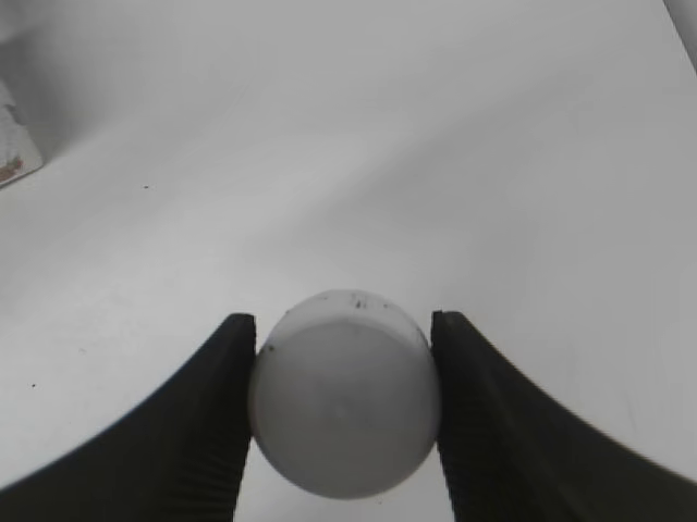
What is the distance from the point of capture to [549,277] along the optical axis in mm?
328

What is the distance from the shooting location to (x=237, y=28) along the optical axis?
29.8 cm

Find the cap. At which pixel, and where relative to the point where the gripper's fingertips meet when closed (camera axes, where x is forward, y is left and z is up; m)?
(345,406), offset (-0.015, 0.000, -0.007)

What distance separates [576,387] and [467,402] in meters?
0.28

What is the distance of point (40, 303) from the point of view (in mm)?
293

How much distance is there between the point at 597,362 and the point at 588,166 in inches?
4.79

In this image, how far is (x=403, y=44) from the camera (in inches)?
12.20

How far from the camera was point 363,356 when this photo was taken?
106 mm

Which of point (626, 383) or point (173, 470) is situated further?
point (626, 383)

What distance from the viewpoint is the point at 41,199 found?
0.29 metres

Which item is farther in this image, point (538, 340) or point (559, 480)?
point (538, 340)

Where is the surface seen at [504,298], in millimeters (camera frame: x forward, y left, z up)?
(326, -94, -35)

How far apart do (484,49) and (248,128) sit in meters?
0.14

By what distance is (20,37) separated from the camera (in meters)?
0.28

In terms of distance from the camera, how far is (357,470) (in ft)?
0.35

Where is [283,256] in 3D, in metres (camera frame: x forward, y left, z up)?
(0.308, 0.039, -0.009)

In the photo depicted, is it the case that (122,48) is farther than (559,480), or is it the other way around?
(122,48)
